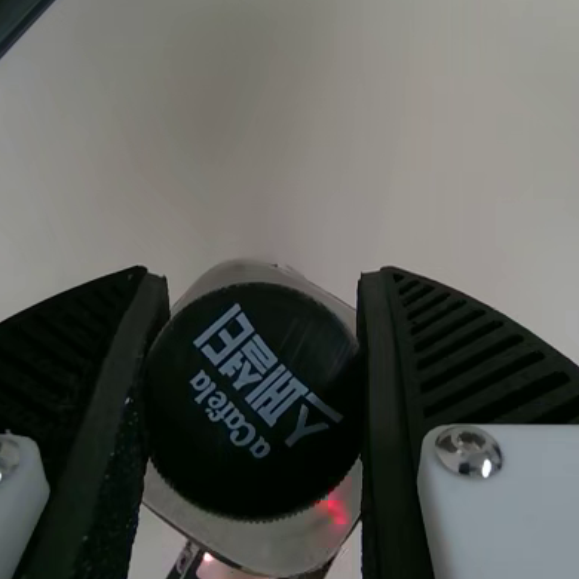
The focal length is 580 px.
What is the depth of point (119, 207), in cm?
30.8
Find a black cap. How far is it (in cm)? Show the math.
Location: (253, 386)
Edge pixels: (253, 284), (253, 518)
Apparent size = 518 − 284 = 234 px
Real size ≈ 3.9 cm
Distance = focal length × real size ÷ apparent size = 580 × 3.9 ÷ 234 = 9.7 cm
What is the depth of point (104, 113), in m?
0.327
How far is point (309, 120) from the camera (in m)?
0.333
